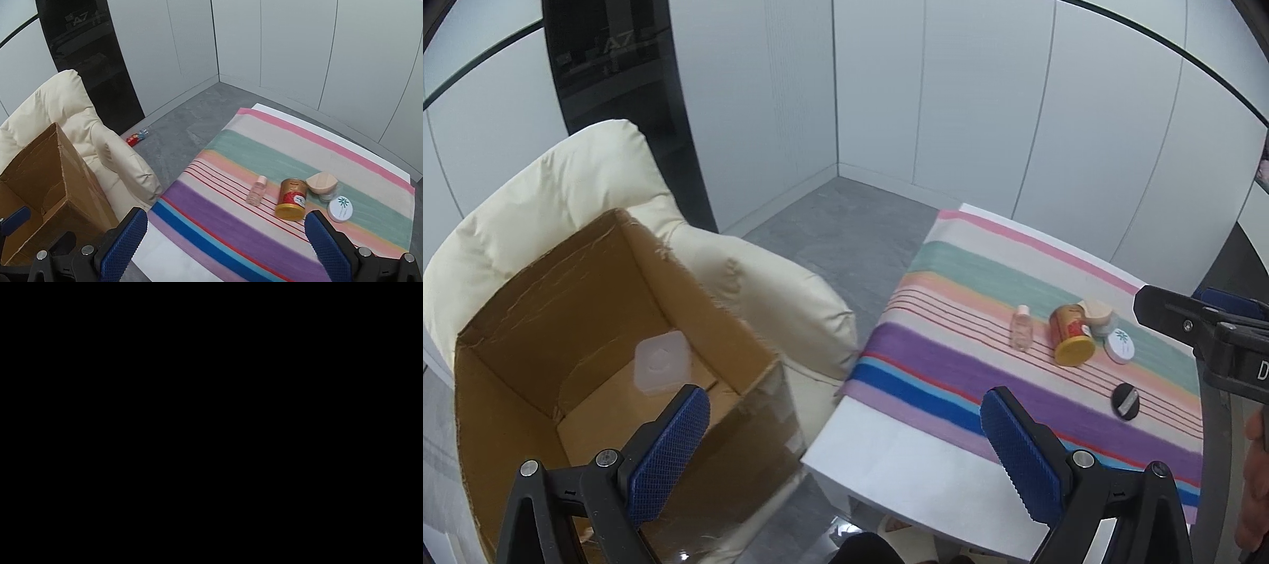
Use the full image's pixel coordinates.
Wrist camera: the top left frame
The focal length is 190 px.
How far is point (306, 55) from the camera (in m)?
0.931
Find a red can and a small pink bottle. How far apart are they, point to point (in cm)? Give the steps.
Red can: at (292, 198), depth ≈ 30.3 cm
Small pink bottle: at (257, 191), depth ≈ 36.4 cm
Offset across the image ≈ 5.2 cm
Depth offset = 36.4 − 30.3 = 6.1 cm
Total distance = √(offset across the image² + depth offset²) = √(5.2² + 6.1²) = 8.0 cm
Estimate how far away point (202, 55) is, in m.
1.317
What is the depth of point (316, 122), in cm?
117.0
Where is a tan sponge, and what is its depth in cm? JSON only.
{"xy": [321, 182], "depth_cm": 34.3}
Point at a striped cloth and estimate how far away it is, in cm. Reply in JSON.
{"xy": [255, 238], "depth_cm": 31.6}
